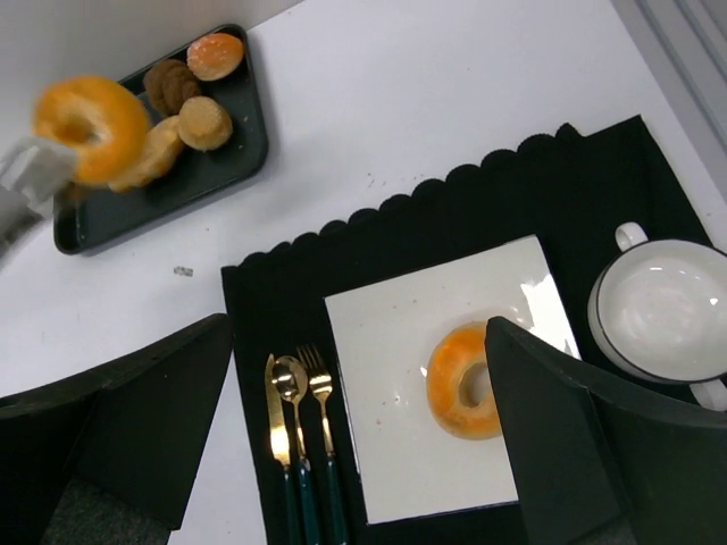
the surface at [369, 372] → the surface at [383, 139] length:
25 centimetres
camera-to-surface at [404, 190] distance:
47 centimetres
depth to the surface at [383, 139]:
49 centimetres
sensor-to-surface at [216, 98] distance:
59 centimetres
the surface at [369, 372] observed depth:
42 centimetres
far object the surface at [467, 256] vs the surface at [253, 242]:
The surface at [253, 242]
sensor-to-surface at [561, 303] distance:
38 centimetres
